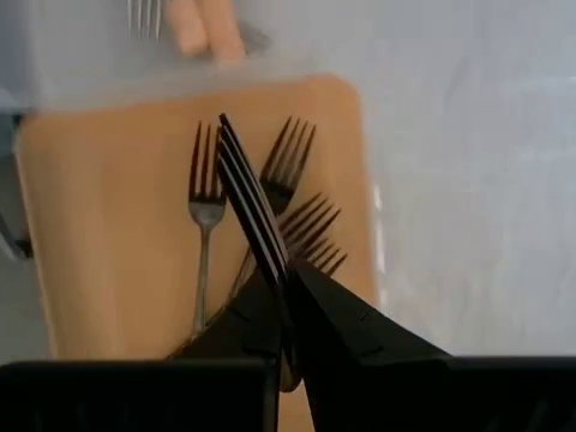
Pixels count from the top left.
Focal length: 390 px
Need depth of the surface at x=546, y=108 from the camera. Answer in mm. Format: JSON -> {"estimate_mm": 267}
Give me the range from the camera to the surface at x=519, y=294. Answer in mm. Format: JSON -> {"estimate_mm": 281}
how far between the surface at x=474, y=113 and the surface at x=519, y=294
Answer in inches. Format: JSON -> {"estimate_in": 5}
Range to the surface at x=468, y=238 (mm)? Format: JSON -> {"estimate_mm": 277}
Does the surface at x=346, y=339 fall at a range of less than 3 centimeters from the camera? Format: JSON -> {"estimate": false}
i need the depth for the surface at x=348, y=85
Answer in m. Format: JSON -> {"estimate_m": 0.26}
